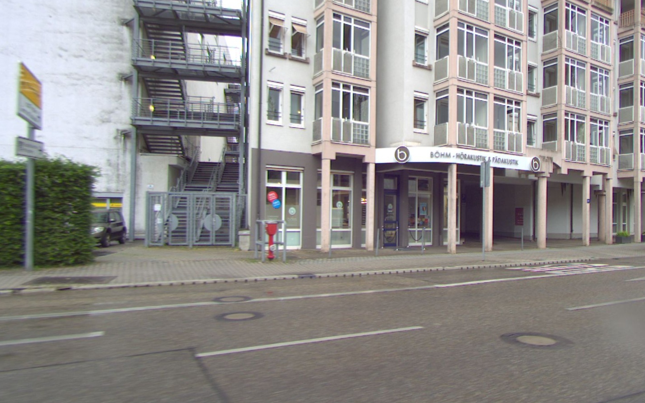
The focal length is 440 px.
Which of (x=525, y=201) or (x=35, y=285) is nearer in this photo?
(x=35, y=285)

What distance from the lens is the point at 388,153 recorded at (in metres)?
18.6

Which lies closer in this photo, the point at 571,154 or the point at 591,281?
the point at 591,281

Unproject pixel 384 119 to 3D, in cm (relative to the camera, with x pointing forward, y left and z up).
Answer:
(1964, -279, 350)

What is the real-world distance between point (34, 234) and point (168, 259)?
3.33 metres

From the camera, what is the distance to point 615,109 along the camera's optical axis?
2607 centimetres

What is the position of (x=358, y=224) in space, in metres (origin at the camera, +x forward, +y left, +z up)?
(20.01, -1.65, -1.01)

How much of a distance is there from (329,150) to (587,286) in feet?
36.3

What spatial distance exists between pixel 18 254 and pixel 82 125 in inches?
545

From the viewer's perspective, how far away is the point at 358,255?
52.5 ft

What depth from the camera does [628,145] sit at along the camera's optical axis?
1074 inches

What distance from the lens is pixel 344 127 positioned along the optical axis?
18.5 metres

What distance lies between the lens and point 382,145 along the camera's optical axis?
1969cm

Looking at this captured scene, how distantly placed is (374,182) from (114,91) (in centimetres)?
1498

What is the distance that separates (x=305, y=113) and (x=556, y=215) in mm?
18381

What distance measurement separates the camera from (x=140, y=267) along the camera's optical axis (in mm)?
12641

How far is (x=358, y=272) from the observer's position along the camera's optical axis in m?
12.8

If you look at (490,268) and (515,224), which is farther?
(515,224)

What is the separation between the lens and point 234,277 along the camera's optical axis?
11.4 metres

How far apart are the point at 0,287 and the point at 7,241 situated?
2.83 metres

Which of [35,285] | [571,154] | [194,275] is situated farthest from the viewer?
[571,154]

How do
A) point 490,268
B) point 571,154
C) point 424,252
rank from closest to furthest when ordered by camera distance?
point 490,268 < point 424,252 < point 571,154

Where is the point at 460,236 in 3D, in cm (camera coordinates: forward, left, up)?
(2518, -808, -194)
